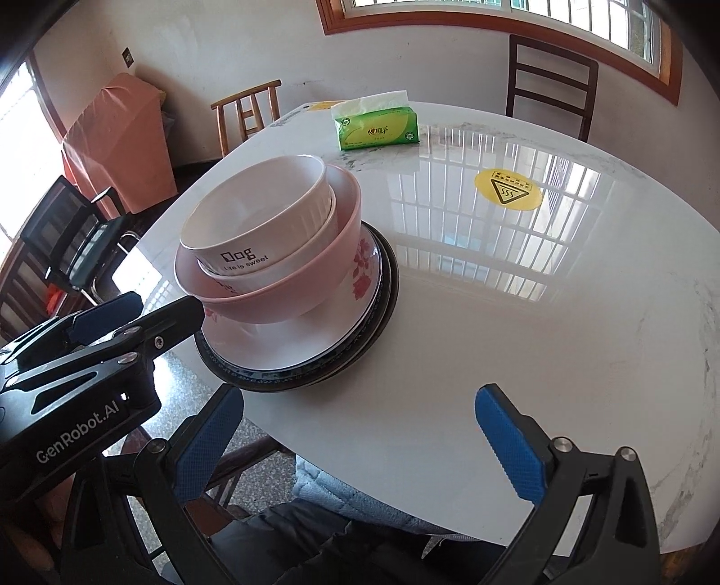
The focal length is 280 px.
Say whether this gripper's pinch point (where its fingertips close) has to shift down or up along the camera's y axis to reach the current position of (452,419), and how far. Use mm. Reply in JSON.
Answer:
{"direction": "down", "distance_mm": 48}

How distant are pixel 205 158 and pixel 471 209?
234.5 centimetres

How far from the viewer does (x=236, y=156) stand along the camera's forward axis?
52.1 cm

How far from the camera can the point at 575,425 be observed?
0.514ft

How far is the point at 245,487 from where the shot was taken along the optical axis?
0.712 meters

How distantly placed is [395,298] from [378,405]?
0.282 feet

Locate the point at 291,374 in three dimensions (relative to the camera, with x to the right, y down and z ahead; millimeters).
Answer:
(-47, 48, 187)

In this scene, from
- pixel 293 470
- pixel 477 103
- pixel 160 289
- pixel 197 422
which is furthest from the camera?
pixel 477 103

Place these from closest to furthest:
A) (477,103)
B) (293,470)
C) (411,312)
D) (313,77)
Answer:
(411,312), (293,470), (477,103), (313,77)

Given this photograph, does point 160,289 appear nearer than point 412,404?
No

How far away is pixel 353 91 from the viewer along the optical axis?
1015mm

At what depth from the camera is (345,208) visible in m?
0.184

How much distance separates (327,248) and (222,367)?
0.459 feet

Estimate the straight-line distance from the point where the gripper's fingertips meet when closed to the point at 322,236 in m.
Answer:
0.087

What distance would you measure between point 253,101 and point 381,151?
45.62 inches

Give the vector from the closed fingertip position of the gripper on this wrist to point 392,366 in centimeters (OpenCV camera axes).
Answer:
(2.6, 1.2, 8.8)

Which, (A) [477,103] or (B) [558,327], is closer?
(B) [558,327]

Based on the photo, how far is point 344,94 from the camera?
1045 millimetres

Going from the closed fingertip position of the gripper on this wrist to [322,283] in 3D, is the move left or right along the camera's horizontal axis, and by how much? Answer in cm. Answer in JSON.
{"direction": "left", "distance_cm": 2.2}

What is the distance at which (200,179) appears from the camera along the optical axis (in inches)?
19.76

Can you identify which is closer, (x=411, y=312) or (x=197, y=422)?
(x=197, y=422)

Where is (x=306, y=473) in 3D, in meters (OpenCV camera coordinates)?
(-0.059, 0.188, 0.268)

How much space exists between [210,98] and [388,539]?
2.180 metres

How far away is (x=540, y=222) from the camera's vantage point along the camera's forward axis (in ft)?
0.885

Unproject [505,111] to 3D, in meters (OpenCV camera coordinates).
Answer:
(0.583, -0.775, 0.786)

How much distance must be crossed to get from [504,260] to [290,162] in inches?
8.68

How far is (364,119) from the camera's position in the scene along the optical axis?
0.372 metres
